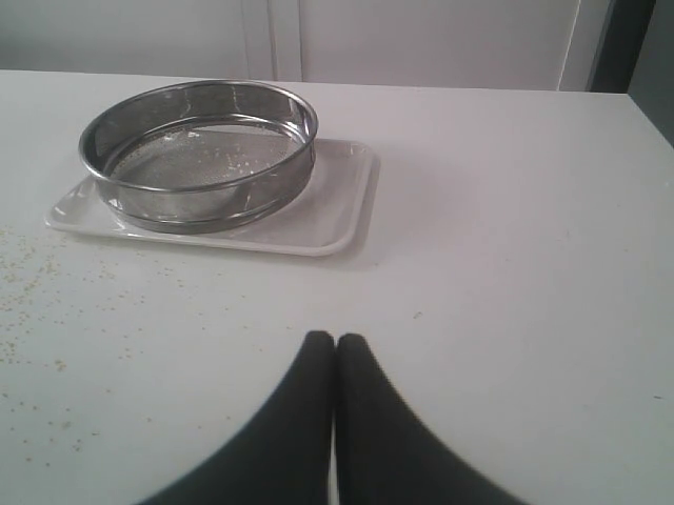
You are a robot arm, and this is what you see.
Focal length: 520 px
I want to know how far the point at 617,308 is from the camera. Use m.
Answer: It's 0.366 m away.
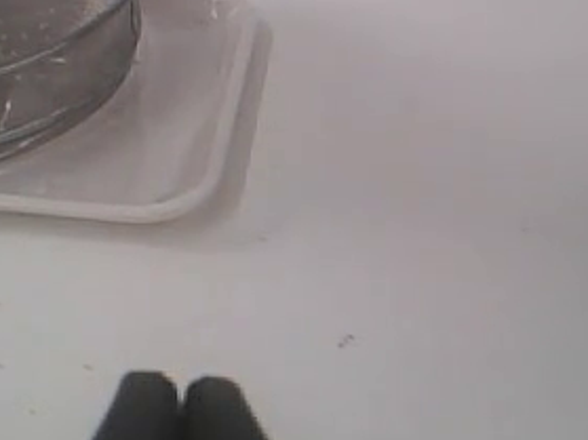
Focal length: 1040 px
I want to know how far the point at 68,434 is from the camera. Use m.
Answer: It's 0.334 m away.
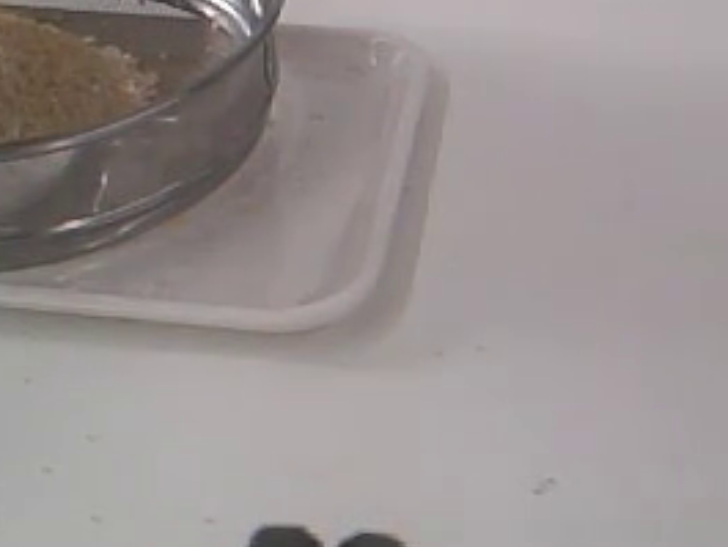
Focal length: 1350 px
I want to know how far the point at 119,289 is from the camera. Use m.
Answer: It's 0.433 m away.
